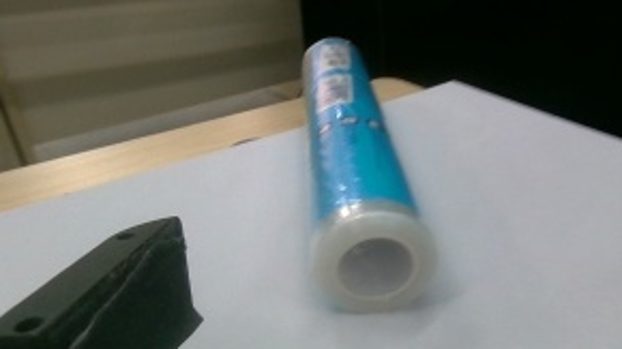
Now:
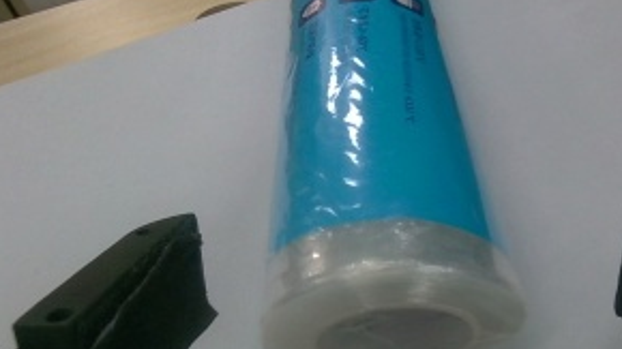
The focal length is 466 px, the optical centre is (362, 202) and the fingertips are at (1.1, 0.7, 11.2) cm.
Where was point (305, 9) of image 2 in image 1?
[320, 130]
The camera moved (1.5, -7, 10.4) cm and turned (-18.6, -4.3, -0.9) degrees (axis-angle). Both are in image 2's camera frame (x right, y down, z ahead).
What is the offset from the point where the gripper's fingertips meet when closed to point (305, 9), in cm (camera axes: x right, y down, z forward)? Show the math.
Same point in image 1: (320, 130)
Lens distortion: small
Without the rotation = (320, 130) rotated by (18.6, 4.3, 0.9) degrees = (355, -39)
Disparity in x = 355 - 305 = 50 px
Pixels from centre = 355 - 362 = -7 px
Depth = (focal length * move right - pixels from centre * move ahead) / disparity = (466 * 1.5 - (-7) * 10.4) / 50 = (699 - (-72.8)) / 50 = 771.8 / 50 = 15.4 cm
Right of the camera = (x - centre x) * depth / focal length = (305 - 362) * 15.4 / 466 = -1.9 cm
Down from the camera = (y - centre y) * depth / focal length = (9 - 202) * 15.4 / 466 = -6.4 cm
From the fingertips = (right, down, depth) - fingertips = (-1.9, -6.4, 15.4) - (1.1, 0.7, 11.2) = (-3.0, -7.1, 4.2) cm
Between the fingers? no
